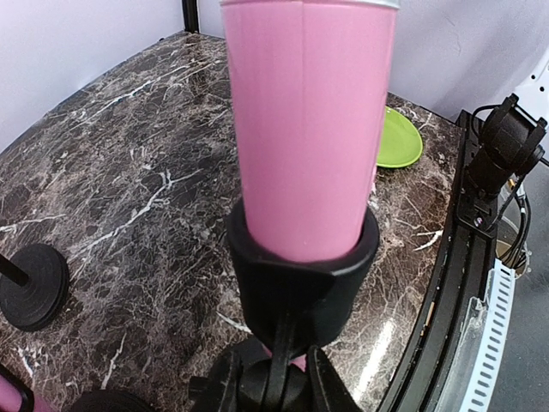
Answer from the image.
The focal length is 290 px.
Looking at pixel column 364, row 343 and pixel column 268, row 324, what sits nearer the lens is pixel column 268, row 324.
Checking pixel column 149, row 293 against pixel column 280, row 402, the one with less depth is pixel column 280, row 402.
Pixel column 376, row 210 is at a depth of 13.6 inches.
